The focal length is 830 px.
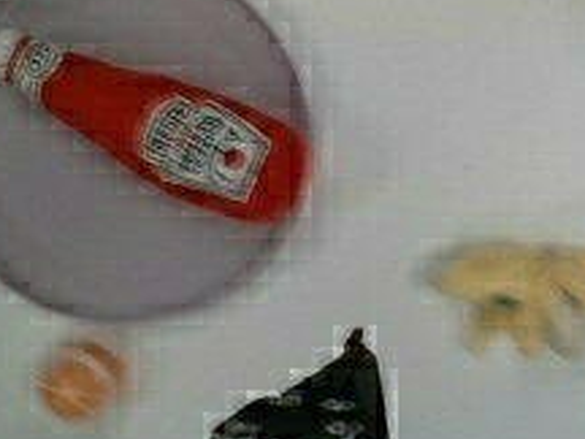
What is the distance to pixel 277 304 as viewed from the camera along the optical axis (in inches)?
22.71

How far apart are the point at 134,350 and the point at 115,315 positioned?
0.091 ft

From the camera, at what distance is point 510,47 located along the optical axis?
580 millimetres

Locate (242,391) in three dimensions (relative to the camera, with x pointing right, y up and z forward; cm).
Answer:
(-3.4, -11.8, 57.2)

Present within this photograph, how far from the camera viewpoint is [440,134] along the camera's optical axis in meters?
0.579

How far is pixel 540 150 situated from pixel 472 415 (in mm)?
190

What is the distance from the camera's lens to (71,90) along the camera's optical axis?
0.551m

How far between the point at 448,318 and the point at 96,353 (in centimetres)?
24.3

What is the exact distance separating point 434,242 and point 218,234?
0.494 feet

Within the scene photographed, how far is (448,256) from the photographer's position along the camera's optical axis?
1.881 ft

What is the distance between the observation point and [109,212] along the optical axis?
589 mm

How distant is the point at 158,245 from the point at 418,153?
192 mm

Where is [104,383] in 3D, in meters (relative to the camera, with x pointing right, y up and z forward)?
(-0.128, -0.112, 0.577)

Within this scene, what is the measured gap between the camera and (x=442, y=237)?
0.575 meters

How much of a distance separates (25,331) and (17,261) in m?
0.049

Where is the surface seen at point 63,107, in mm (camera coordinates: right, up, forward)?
(-149, 73, 557)

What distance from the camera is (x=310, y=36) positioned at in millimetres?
593

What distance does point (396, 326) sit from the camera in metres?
0.573
